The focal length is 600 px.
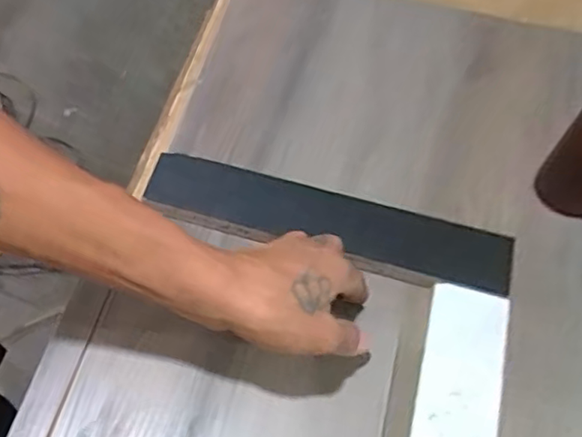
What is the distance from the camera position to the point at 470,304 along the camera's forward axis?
0.468 metres

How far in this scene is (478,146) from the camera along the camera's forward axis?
567 mm

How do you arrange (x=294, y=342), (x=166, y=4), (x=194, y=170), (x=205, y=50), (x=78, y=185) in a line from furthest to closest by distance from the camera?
(x=166, y=4) > (x=205, y=50) > (x=194, y=170) > (x=294, y=342) > (x=78, y=185)

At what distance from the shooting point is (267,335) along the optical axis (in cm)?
32.4

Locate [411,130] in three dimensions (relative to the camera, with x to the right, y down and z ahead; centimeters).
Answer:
(10.1, -7.6, 58.6)

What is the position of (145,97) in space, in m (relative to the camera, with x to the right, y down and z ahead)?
(-0.412, -0.331, 1.657)

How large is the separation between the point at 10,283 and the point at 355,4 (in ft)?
3.467

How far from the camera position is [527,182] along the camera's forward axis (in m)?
0.548

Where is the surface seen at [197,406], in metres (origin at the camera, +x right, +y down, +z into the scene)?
(-0.063, 0.126, 0.387)

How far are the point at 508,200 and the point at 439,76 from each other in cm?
12.6

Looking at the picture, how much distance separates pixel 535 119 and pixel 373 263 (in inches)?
7.41

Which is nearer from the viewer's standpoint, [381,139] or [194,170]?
[194,170]

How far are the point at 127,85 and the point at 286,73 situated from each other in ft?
3.875

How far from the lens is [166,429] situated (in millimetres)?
376

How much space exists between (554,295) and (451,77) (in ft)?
0.685

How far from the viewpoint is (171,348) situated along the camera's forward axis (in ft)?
1.345

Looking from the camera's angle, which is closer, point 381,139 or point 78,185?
point 78,185

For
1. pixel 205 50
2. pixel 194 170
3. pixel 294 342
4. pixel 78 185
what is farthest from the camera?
pixel 205 50

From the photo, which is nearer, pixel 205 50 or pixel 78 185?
pixel 78 185

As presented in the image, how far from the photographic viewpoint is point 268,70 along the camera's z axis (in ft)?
1.952

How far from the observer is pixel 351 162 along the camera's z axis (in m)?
0.587

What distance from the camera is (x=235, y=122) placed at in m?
0.583

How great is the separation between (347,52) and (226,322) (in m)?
0.366
